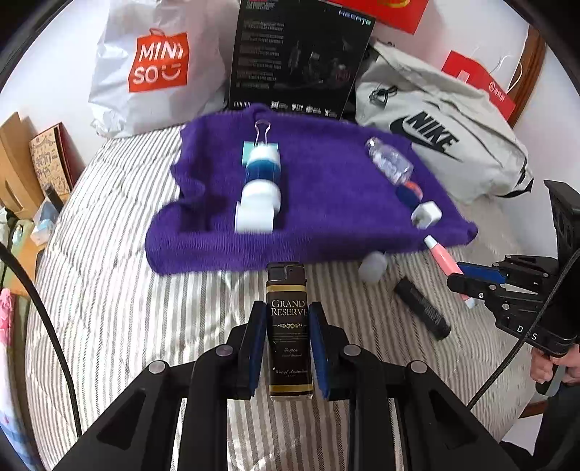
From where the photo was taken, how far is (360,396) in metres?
0.055

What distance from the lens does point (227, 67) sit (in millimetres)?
256

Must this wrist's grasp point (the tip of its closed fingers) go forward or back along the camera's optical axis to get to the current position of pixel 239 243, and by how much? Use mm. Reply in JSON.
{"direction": "forward", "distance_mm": 23}

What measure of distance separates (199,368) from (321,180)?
9.15 inches

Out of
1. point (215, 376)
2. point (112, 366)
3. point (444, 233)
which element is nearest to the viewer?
point (215, 376)

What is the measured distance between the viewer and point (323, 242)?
0.171 metres

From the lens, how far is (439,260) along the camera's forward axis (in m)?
0.177

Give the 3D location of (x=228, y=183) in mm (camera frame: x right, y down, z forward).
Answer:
(-61, -73, 223)

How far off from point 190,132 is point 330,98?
24.9 cm

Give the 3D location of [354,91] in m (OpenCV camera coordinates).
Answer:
(0.130, -0.306, 0.330)

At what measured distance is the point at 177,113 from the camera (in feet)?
0.839

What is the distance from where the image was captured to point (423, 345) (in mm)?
167

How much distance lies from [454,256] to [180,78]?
42.9 centimetres

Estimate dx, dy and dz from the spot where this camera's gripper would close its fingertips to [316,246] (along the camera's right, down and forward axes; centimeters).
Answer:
(2.3, -3.9, 4.2)

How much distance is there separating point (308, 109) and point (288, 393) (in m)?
0.407

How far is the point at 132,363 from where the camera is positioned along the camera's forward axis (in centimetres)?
12.2

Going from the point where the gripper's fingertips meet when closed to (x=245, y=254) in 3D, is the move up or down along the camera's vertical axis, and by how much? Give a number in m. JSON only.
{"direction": "up", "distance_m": 0.032}

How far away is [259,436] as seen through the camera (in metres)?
0.114

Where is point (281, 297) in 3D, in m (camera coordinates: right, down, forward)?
(-0.003, 0.025, 0.118)

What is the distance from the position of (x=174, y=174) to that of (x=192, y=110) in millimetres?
187

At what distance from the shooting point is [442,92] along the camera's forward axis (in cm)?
24.3

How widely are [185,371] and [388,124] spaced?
16.60 inches

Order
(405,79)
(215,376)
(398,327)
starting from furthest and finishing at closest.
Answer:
(405,79) > (398,327) > (215,376)

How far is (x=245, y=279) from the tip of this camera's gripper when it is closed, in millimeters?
58

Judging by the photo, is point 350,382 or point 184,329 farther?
point 184,329

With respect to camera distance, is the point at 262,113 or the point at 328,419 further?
the point at 262,113

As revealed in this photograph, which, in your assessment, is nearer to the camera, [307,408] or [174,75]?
[307,408]
